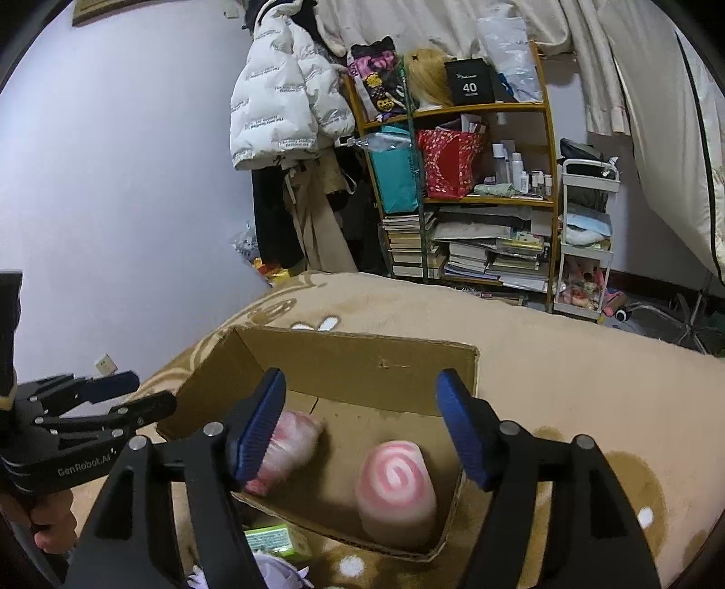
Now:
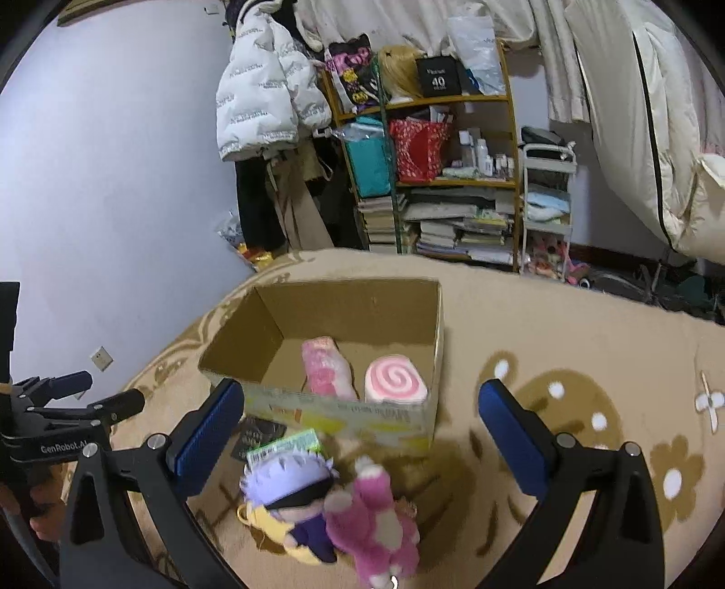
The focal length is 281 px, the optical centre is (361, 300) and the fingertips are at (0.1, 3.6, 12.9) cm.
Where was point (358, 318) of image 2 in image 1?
[362, 379]
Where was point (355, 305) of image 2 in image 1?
[358, 364]
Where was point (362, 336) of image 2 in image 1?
[367, 399]
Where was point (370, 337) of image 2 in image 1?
[377, 402]
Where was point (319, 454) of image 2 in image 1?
[289, 560]
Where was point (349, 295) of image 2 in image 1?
[350, 352]
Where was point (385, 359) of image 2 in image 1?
[386, 446]
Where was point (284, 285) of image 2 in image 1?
[269, 329]
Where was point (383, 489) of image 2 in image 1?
out of view
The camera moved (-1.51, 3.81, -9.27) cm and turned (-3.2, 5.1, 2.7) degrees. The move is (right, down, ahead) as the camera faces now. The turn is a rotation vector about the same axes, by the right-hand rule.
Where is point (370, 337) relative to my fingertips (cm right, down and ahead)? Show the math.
Same point in image 1: (377, 402)
Lens distortion: too large to triangulate
Depth ≈ 36.7 cm
Right of the camera = (x - centre x) × depth / focal length = (370 - 361) × 36.7 / 281 = 1.2 cm
Down from the camera = (y - centre y) × depth / focal length = (337 - 300) × 36.7 / 281 = 4.8 cm
From the fingertips = (right, down, depth) - fingertips = (1.2, 4.8, 36.7) - (0.1, 3.6, 12.9) = (1.1, 1.2, 23.8) cm
If I closed now, would that point be between the fingertips? no
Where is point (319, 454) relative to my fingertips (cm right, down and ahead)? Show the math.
Same point in image 1: (289, 560)
Lens distortion: too large to triangulate
Depth ≈ 22.2 cm
Right of the camera ≈ -3.8 cm
Down from the camera ≈ 13.7 cm
From the fingertips = (right, down, depth) - fingertips = (-3.8, 13.7, 22.2) - (0.1, 3.6, 12.9) = (-3.9, 10.1, 9.3) cm
If I closed now, would that point be between the fingertips? no
